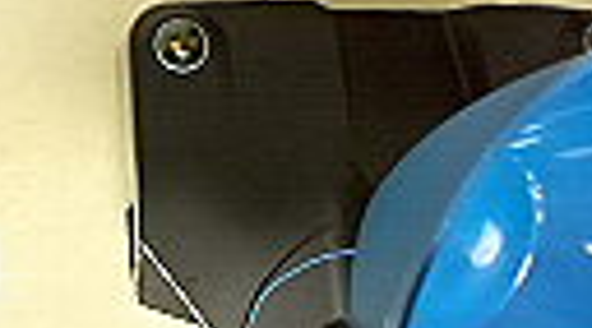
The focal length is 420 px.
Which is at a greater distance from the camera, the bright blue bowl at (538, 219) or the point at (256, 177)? The point at (256, 177)
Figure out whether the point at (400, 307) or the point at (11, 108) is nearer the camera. The point at (400, 307)
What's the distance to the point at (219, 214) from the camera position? 0.411 metres
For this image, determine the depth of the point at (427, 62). 0.554 metres
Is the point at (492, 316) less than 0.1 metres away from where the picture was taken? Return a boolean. False
